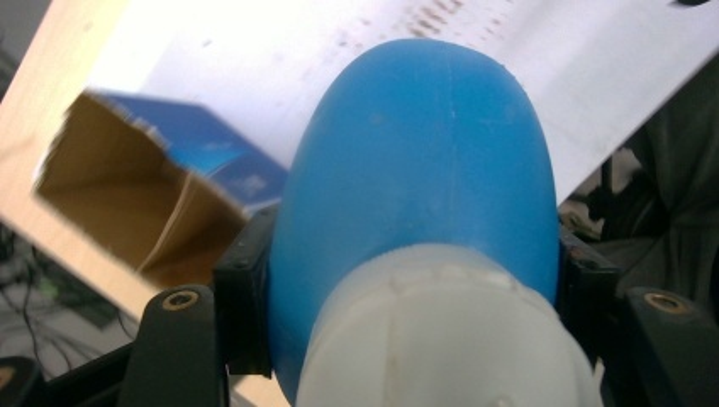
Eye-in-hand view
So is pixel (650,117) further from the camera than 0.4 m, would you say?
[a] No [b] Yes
b

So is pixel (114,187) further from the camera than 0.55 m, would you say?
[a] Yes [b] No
b

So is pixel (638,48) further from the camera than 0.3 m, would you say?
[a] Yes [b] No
a

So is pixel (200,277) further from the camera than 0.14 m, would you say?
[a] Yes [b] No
a

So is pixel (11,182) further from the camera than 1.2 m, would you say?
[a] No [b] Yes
a

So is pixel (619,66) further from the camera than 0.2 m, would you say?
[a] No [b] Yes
b

